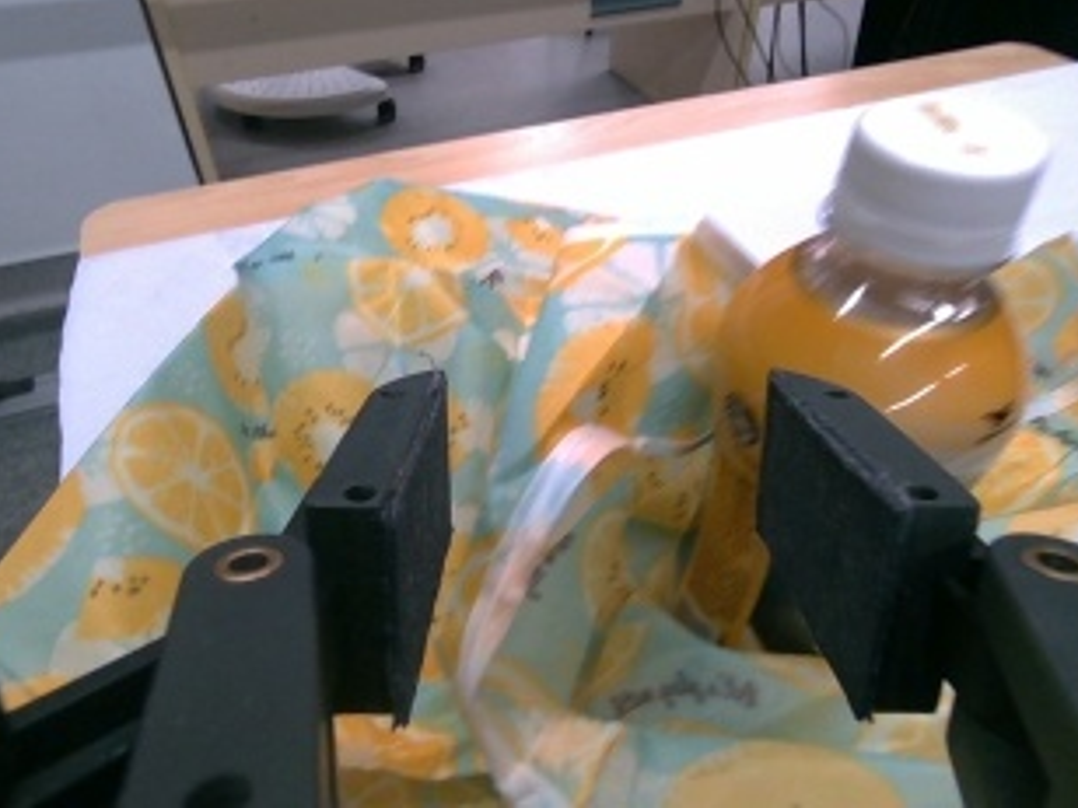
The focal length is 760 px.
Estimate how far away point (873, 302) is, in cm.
13.3
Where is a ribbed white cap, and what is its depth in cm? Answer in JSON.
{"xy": [943, 162], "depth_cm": 11.6}
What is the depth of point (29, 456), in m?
1.114
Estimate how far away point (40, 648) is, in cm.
17.5
